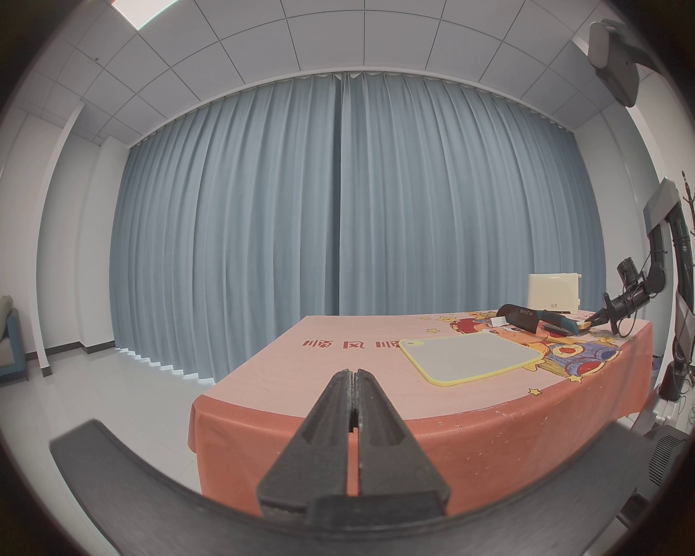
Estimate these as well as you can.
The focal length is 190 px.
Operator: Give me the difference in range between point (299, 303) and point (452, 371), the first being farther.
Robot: 0.95 m
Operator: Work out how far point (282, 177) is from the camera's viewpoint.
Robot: 1.22 m
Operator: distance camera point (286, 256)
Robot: 1.23 m
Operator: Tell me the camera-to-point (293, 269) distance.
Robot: 1.21 m
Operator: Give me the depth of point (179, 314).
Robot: 1.29 m
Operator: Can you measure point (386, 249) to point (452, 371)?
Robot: 1.04 m
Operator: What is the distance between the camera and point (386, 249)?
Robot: 1.23 m
